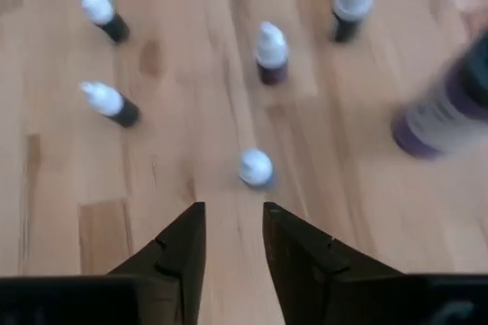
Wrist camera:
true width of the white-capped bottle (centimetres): 1.8
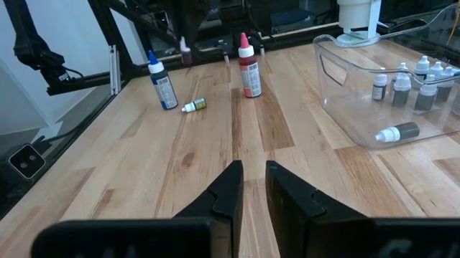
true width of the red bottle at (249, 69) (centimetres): 3.4
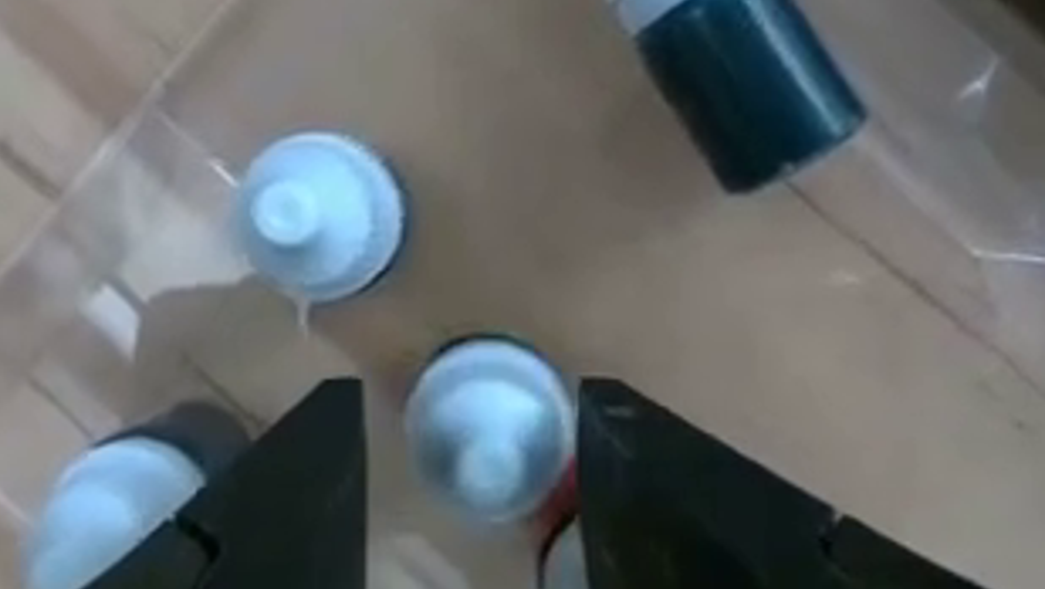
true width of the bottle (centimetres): 1.7
